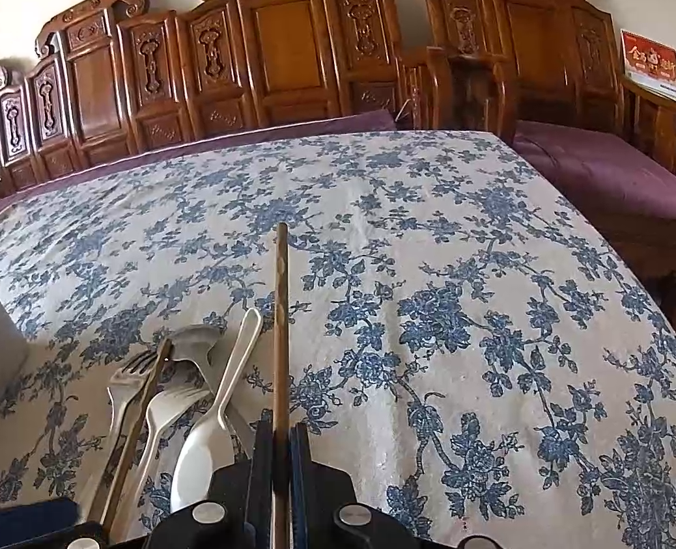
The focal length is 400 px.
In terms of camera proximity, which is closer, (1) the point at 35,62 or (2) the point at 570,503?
(2) the point at 570,503

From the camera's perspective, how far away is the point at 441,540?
139 millimetres

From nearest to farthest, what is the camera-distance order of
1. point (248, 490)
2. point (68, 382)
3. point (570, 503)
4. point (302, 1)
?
1. point (248, 490)
2. point (570, 503)
3. point (68, 382)
4. point (302, 1)

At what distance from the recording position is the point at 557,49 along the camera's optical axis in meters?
1.04

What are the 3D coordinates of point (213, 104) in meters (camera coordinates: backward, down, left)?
(-1.194, -0.573, 0.385)

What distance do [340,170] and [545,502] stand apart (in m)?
0.43

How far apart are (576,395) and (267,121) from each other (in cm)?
121.1

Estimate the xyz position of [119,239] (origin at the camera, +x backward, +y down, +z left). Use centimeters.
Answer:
(-40.4, -4.6, 24.3)

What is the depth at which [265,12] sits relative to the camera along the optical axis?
1.08m

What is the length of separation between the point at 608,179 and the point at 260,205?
2.381 feet

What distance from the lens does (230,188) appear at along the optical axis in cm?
47.9

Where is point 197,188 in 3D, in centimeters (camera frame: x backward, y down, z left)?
(-50.1, -11.9, 18.2)

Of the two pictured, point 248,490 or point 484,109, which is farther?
point 484,109

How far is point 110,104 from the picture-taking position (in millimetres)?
1187

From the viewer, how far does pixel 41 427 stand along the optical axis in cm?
19.6

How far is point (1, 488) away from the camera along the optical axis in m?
0.15

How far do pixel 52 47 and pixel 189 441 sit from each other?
167.8cm

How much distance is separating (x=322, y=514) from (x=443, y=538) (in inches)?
4.05

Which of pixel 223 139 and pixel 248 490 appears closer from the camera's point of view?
pixel 248 490

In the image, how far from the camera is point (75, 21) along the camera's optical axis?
1.04m

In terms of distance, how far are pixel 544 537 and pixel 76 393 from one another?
28.9 cm

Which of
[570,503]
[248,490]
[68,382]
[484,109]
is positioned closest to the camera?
[248,490]

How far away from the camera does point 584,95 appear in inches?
42.64
